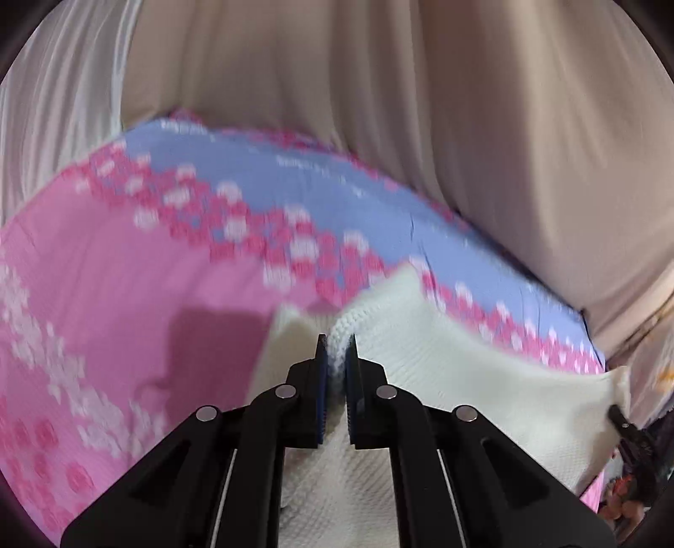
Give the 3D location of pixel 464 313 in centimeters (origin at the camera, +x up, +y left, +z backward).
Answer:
(-5.9, -20.6, -37.6)

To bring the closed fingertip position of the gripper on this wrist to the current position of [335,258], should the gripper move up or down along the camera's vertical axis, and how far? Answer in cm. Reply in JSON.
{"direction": "up", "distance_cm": 6.0}

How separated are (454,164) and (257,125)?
46.7 cm

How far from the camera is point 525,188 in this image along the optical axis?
1.320 ft

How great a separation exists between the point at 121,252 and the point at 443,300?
45.9 centimetres

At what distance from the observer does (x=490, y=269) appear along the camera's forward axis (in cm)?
48.7

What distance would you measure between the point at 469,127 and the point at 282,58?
0.403 meters

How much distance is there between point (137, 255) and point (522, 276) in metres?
0.762

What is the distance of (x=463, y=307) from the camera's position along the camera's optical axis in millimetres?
385

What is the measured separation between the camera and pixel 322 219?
0.392 metres

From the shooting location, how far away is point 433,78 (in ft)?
1.147

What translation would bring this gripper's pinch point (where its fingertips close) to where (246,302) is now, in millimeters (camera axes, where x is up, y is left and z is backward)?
(7, 96, -137)

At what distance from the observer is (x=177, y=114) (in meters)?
0.419

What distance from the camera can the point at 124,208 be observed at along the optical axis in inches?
10.87

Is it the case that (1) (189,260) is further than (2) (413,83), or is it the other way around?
(2) (413,83)

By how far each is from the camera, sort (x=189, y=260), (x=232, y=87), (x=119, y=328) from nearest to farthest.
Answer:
(x=119, y=328)
(x=189, y=260)
(x=232, y=87)

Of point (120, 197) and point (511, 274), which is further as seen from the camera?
point (511, 274)

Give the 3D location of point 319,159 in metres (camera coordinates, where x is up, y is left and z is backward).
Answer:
(0.252, 0.035, -0.520)

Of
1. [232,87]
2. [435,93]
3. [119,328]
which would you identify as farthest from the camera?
[232,87]

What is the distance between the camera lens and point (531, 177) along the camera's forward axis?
1.226 ft

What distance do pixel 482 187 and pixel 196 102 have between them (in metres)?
0.675

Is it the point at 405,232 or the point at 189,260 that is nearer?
the point at 189,260

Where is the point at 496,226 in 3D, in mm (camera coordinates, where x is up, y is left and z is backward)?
(122, -385, -531)

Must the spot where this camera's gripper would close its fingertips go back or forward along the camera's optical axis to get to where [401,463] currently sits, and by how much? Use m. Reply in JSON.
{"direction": "back", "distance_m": 0.081}

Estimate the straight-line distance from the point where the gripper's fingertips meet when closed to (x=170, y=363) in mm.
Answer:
172

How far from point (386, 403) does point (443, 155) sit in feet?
1.819

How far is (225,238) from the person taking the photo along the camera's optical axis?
309 mm
